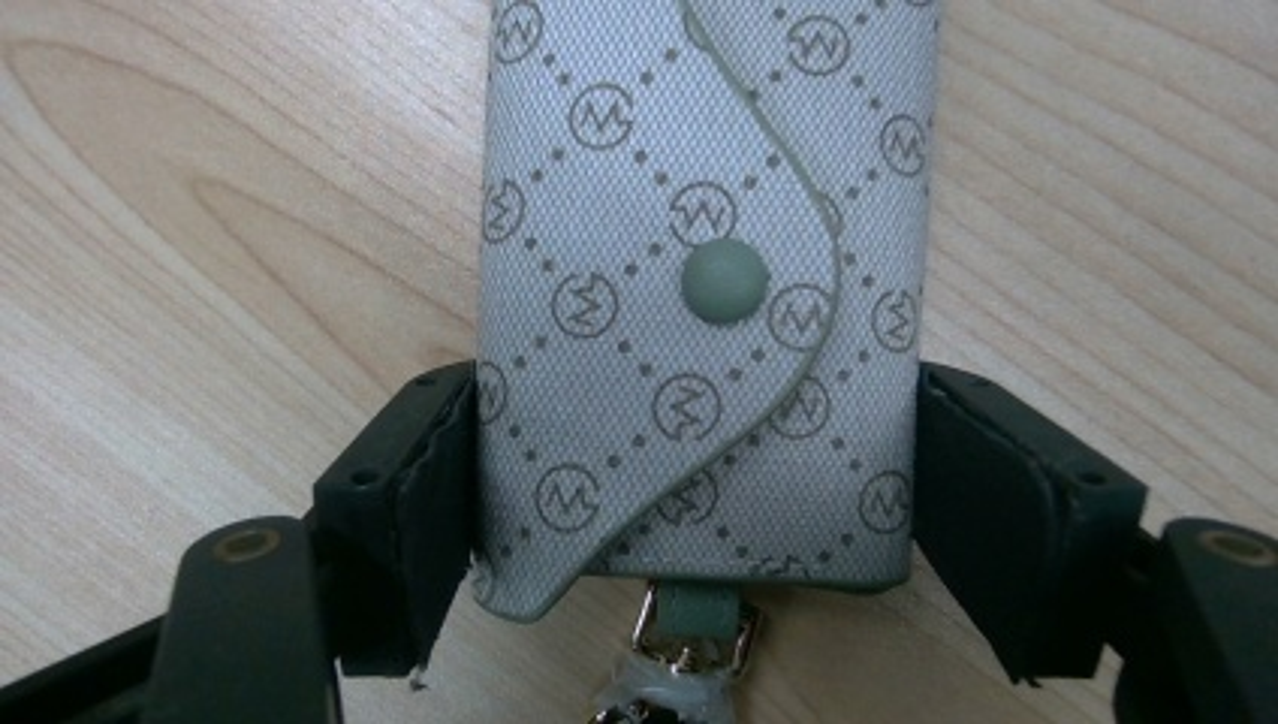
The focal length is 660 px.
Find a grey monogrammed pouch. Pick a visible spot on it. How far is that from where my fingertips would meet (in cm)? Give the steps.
Where the fingertips would meet: pixel (689, 399), depth ~ 11.2 cm
Grey monogrammed pouch: pixel (703, 285), depth ~ 7.4 cm
Ahead = object depth - fingertip depth = 7.4 - 11.2 = -3.8 cm
Right of the fingertips ~ -0.1 cm
Down from the fingertips ~ -1.5 cm
Straight-line distance = sqrt(ahead**2 + right**2 + down**2) = sqrt((-3.8)**2 + (-0.1)**2 + (-1.5)**2) = 4.1 cm
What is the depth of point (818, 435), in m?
0.08
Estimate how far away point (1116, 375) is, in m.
0.11
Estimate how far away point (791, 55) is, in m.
0.07
